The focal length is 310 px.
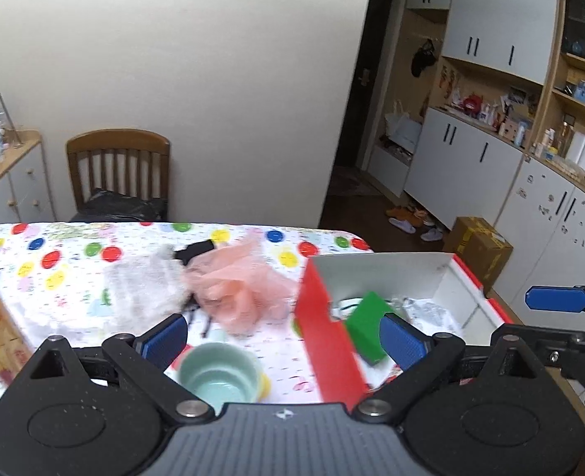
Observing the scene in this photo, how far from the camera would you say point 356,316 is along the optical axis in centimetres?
37.2

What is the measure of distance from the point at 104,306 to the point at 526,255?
2032 millimetres

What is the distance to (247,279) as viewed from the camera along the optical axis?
0.38 metres

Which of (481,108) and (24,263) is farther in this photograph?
(481,108)

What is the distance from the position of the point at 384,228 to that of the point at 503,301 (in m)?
1.07

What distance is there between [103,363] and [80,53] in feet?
4.03

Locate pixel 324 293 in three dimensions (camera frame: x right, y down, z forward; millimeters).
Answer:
(37, 64, 357)

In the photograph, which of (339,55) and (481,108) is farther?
(481,108)

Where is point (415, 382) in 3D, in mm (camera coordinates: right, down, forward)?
(31, 36, 68)

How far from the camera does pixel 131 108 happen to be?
0.99m

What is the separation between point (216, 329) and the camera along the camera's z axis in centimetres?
41.1

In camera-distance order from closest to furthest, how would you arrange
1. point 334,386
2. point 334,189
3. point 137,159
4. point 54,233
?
point 334,386
point 54,233
point 137,159
point 334,189

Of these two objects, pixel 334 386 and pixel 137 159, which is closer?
pixel 334 386

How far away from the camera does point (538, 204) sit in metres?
1.40

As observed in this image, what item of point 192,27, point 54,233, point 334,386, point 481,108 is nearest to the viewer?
point 334,386

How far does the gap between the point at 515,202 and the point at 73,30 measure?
2398 millimetres

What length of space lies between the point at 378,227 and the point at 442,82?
135.3cm

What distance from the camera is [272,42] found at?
1012 mm

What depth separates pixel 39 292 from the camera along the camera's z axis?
14.77 inches

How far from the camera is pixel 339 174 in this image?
3.06 m

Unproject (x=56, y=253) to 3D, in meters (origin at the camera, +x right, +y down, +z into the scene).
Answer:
(-0.437, 0.027, 0.454)

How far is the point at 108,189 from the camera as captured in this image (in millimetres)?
1109

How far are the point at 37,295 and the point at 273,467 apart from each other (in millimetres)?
525
